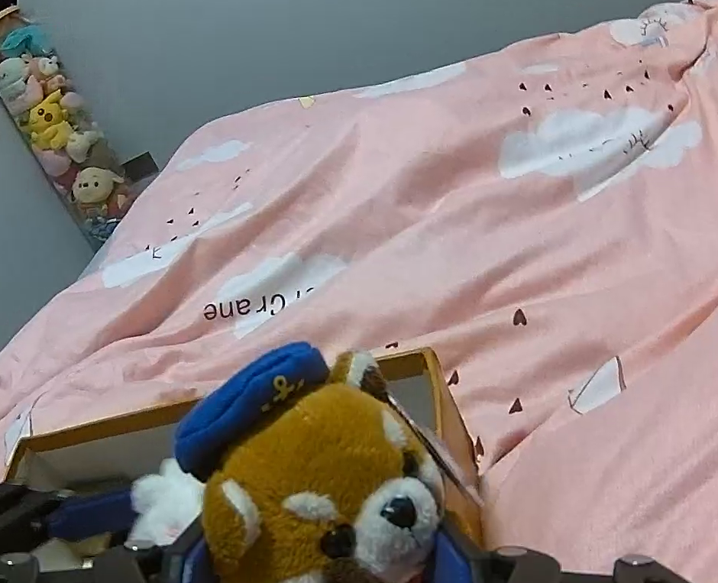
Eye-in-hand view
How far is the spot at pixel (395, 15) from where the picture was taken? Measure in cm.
Approximately 174 cm
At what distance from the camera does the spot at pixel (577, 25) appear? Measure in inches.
Approximately 65 in
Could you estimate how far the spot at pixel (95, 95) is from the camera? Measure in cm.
Approximately 194 cm
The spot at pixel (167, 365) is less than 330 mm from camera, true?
No
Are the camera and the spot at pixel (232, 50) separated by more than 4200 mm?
No
